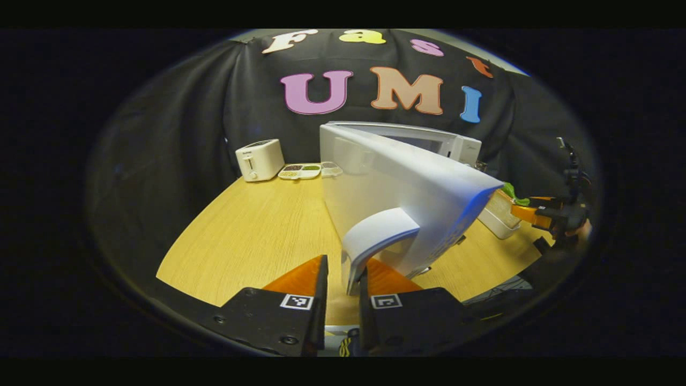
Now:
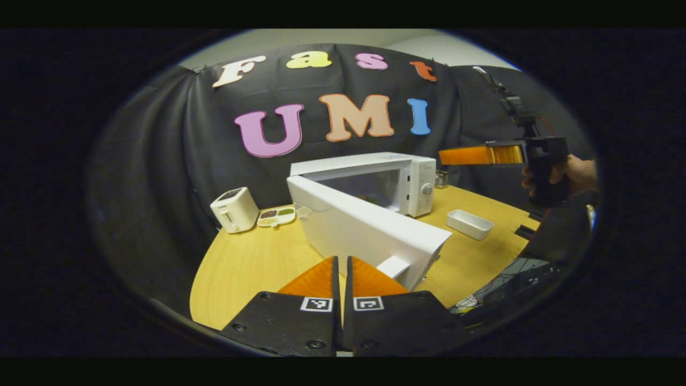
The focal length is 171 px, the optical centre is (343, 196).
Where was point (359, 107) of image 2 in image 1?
[410, 82]
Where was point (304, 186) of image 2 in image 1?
[336, 130]
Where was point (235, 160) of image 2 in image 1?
[273, 116]
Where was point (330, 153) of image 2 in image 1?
[373, 119]
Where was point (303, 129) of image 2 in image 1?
[348, 93]
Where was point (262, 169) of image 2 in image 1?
[299, 126]
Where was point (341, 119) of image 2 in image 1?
[389, 89]
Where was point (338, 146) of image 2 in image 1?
[382, 114]
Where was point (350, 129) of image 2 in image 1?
[397, 100]
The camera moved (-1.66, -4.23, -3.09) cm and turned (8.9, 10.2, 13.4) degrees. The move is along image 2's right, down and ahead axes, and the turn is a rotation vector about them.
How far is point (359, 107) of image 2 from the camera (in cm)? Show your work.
In image 1: (410, 82)
Lens distortion: too large to triangulate
Depth: about 69.3 cm
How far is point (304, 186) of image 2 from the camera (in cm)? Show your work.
In image 1: (336, 130)
Lens distortion: too large to triangulate
Depth: about 27.9 cm
